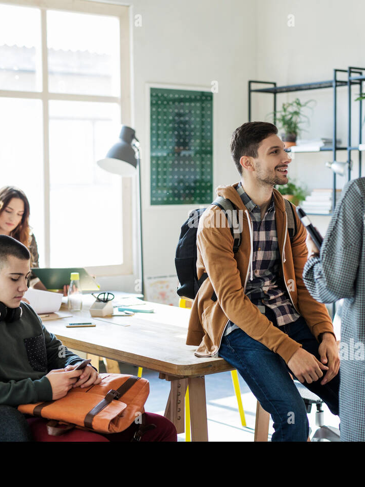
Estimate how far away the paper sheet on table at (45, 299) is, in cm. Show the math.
Edge pixels: (23, 296), (61, 303)
Actual size parallel to the image plane ≈ 19.5 cm
Apparent size = √((61 - 23)² + (303 - 296)²) = 39 px
Focal length ≈ 680 px
Depth = focal length · actual size / apparent size = 680 · 19.5 / 39 = 340.0 cm
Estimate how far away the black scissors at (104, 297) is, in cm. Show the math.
Edge pixels: (95, 298), (114, 295)
Actual size parallel to the image plane ≈ 10.3 cm
Apparent size = √((114 - 95)² + (298 - 295)²) = 19 px
Depth = focal length · actual size / apparent size = 680 · 10.3 / 19 = 368.6 cm
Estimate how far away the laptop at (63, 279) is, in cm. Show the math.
Edge pixels: (32, 269), (99, 290)
Actual size parallel to the image plane ≈ 39.6 cm
Apparent size = √((99 - 32)² + (290 - 269)²) = 70 px
Depth = focal length · actual size / apparent size = 680 · 39.6 / 70 = 384.7 cm
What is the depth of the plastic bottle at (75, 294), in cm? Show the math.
Edge pixels: (75, 272), (75, 311)
Actual size parallel to the image plane ≈ 21.2 cm
Apparent size = 311 - 272 = 39 px
Depth = focal length · actual size / apparent size = 680 · 21.2 / 39 = 369.6 cm
